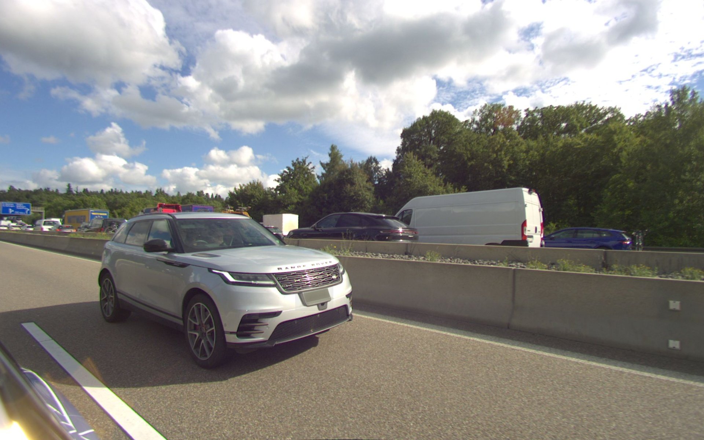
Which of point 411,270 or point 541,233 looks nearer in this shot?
point 411,270

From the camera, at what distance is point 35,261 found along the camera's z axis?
52.6 ft

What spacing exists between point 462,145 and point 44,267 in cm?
4896

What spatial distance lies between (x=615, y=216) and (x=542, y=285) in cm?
2850

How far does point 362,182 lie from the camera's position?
49.2 meters

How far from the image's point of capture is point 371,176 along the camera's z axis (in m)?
58.7

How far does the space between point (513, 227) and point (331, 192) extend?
38.5 meters

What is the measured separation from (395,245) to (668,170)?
2800 cm

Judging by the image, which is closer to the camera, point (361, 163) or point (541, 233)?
point (541, 233)

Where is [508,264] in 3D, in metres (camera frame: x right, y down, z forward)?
(2.72, 0.75, 6.13)

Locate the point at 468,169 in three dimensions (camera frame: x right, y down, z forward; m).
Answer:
(15.97, -6.23, 47.89)

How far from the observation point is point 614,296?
14.4 feet

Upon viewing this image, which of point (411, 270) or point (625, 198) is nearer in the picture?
point (411, 270)

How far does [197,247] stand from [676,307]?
6.31 m

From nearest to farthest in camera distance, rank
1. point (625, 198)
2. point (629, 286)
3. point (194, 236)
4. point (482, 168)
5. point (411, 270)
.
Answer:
1. point (629, 286)
2. point (411, 270)
3. point (194, 236)
4. point (625, 198)
5. point (482, 168)

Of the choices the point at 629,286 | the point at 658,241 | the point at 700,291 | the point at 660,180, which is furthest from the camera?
the point at 660,180

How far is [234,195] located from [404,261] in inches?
2380

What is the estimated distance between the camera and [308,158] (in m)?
58.4

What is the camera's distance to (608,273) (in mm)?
4820

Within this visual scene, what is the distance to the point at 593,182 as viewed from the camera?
126 feet

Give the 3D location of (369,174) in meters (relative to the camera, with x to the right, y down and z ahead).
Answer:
(3.69, -6.98, 59.09)

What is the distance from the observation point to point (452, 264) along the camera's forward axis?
5.81 metres

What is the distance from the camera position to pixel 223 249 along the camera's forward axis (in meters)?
5.98
